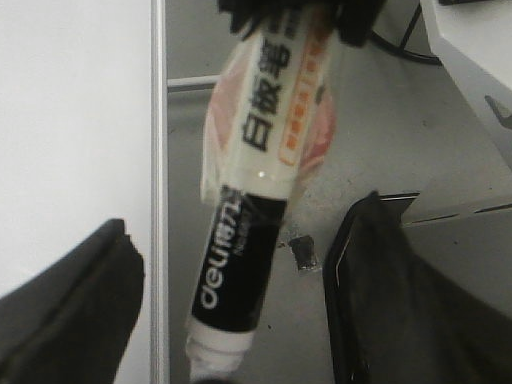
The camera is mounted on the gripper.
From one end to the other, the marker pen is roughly 3 inches.
